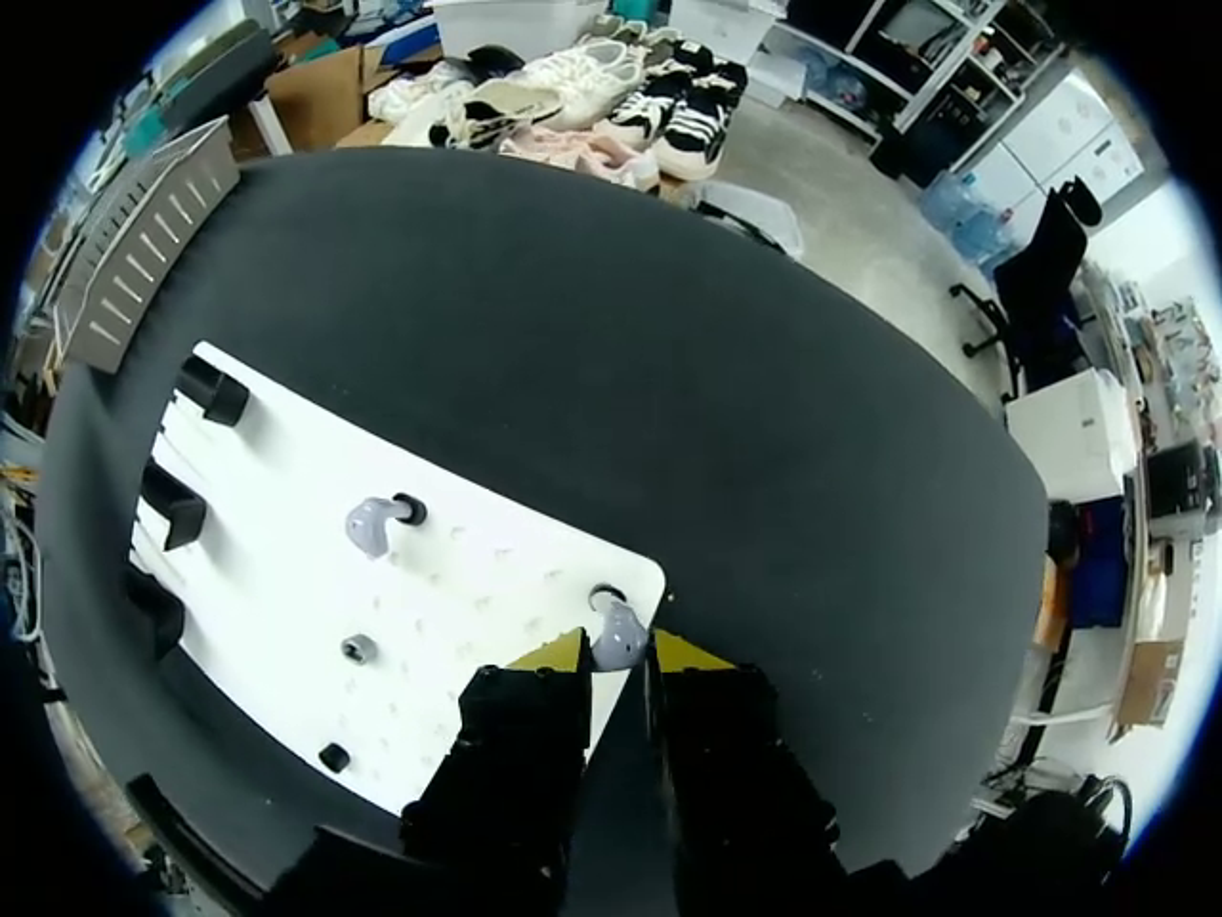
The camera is 158 mm above the table.
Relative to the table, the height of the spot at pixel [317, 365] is 0 mm.
